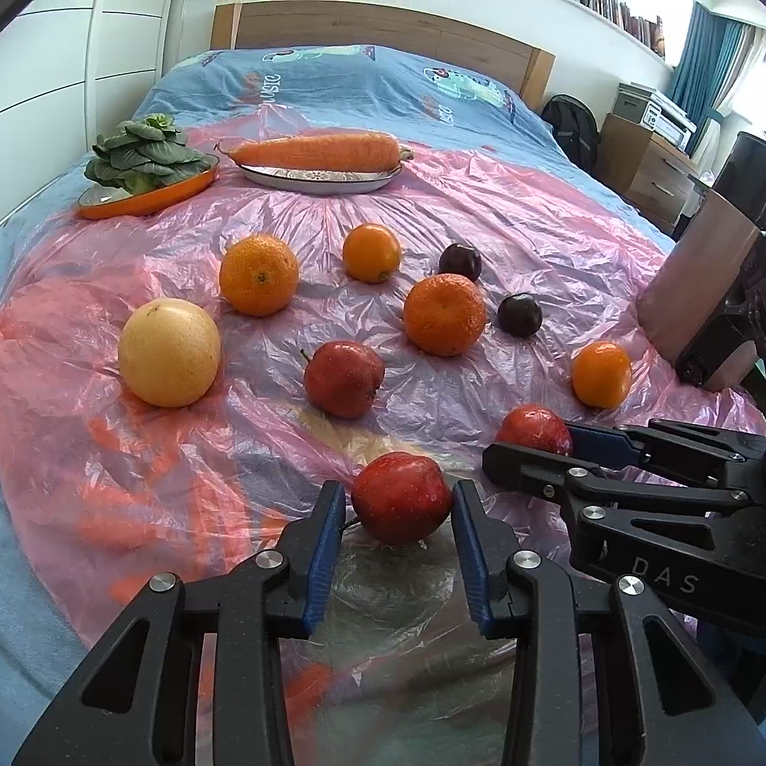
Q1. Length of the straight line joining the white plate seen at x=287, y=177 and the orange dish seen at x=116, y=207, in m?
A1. About 0.168 m.

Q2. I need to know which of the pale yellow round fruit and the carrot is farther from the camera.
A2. The carrot.

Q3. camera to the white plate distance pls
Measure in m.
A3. About 0.278 m.

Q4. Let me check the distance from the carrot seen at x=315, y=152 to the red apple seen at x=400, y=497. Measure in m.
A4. About 0.351 m.

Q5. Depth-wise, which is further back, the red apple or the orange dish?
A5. The orange dish.

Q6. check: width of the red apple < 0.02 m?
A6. No.

